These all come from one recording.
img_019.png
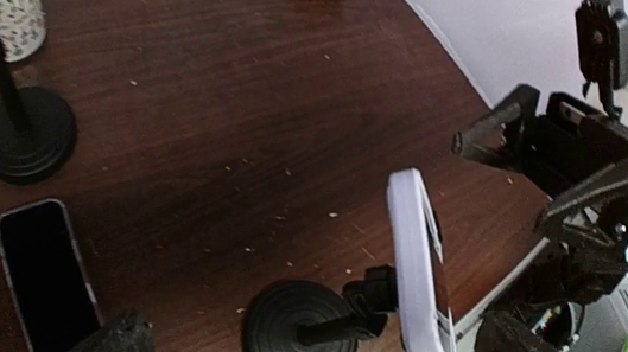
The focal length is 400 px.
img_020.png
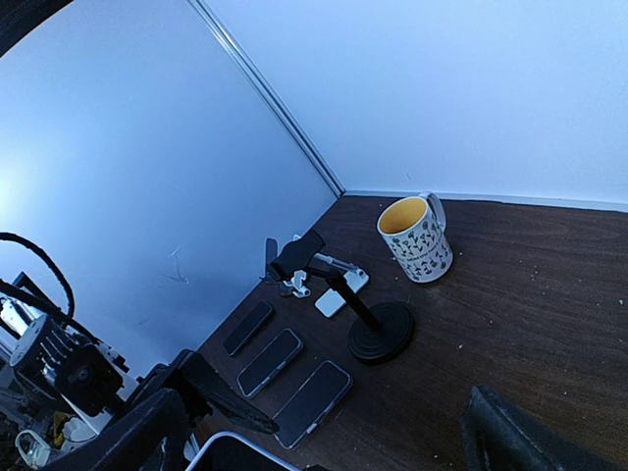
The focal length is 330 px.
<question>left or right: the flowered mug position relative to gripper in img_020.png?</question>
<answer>right</answer>
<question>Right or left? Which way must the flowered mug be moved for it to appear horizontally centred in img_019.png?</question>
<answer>right</answer>
